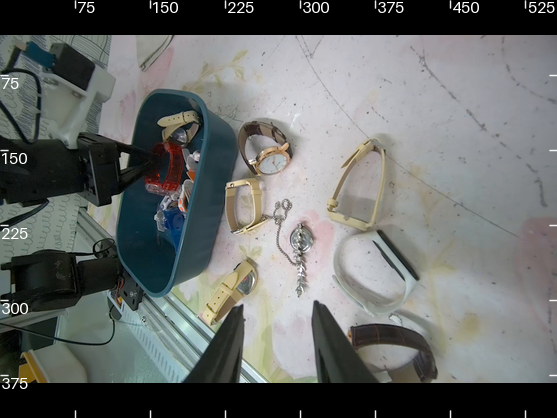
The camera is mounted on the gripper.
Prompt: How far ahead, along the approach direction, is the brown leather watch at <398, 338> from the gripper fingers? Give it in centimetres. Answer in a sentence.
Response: It's 3.0 cm.

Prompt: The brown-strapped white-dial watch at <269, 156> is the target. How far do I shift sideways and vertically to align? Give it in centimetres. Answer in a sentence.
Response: Shift 0.9 cm left and 4.0 cm up.

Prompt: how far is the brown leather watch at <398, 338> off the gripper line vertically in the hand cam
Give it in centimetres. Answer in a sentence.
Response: Offset is 6.5 cm down.

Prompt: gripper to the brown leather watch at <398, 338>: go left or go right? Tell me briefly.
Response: My answer: right.

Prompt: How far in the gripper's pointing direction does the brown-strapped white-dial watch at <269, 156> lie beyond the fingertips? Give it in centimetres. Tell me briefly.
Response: Something like 14.0 cm.

